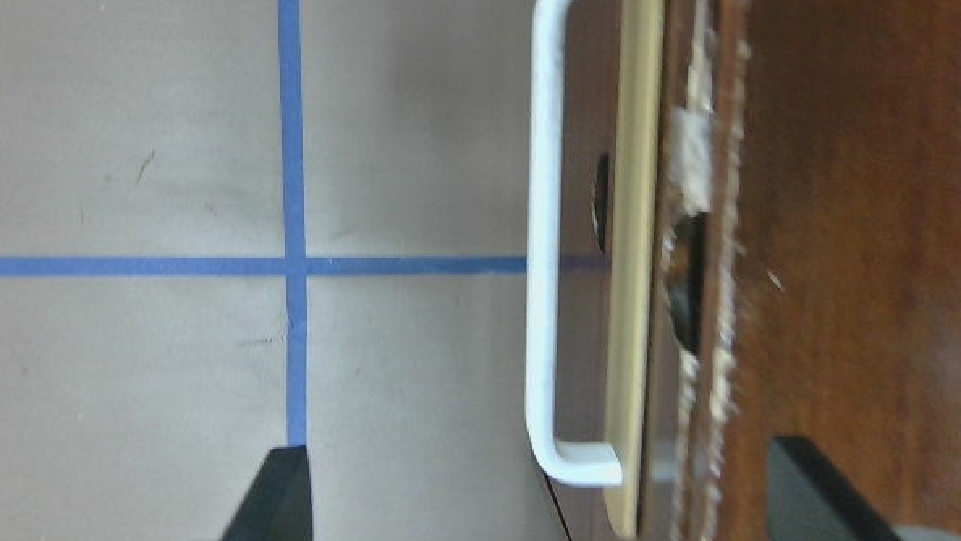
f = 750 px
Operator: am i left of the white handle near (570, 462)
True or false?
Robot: True.
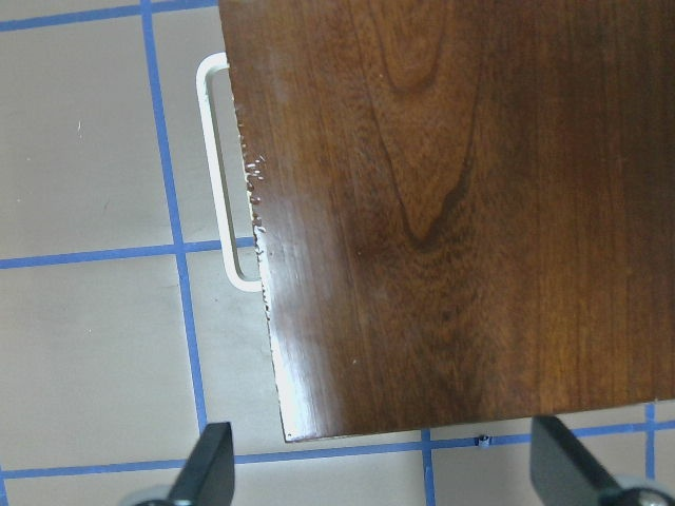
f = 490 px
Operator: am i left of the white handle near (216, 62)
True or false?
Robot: False.
